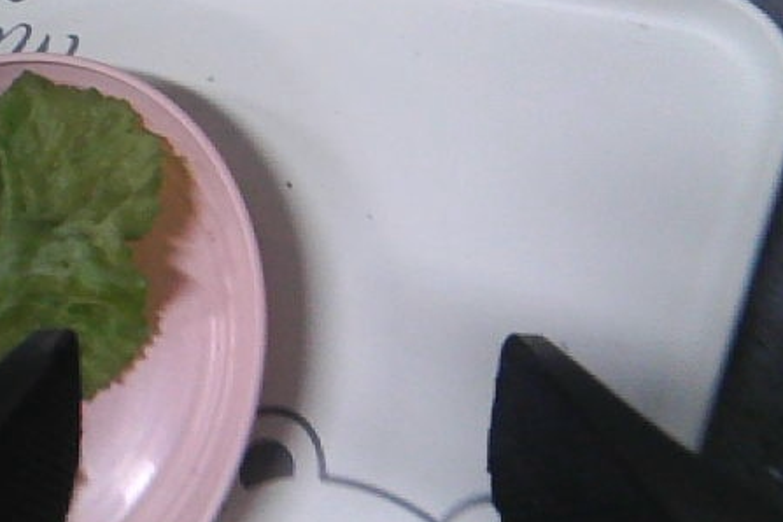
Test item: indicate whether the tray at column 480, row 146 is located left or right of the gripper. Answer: Right.
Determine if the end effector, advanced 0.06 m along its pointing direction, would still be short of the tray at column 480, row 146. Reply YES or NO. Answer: YES.
